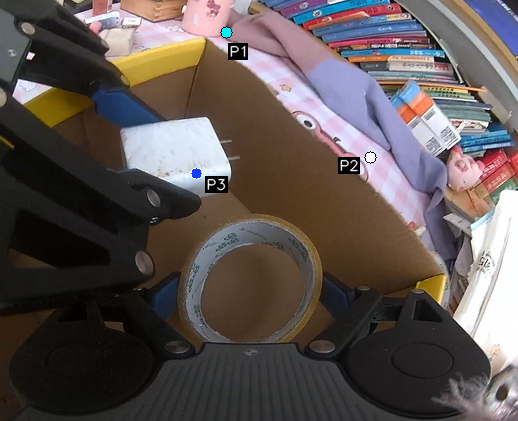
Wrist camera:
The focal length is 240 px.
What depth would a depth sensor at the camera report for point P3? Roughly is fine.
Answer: The camera is 0.11 meters from point P3.
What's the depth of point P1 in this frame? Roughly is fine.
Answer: 0.39 meters from the camera.
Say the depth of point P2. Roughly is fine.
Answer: It's 0.36 meters away.
